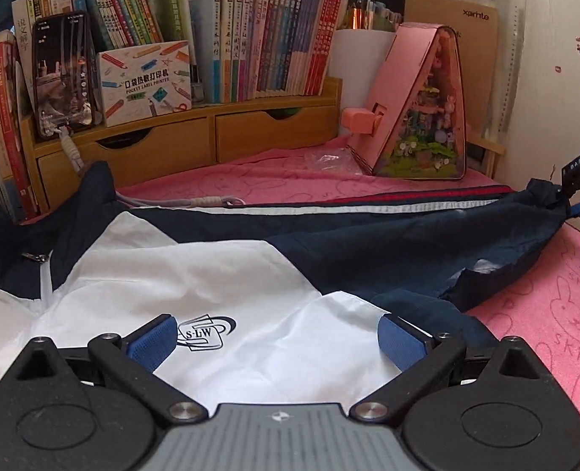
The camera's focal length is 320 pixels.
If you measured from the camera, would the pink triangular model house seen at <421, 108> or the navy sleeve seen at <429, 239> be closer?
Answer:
The navy sleeve
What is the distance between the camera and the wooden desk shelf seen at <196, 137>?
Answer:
15.5 inches
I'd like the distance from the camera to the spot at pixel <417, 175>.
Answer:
17.6 inches
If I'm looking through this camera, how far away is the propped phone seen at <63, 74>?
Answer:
10.6 inches
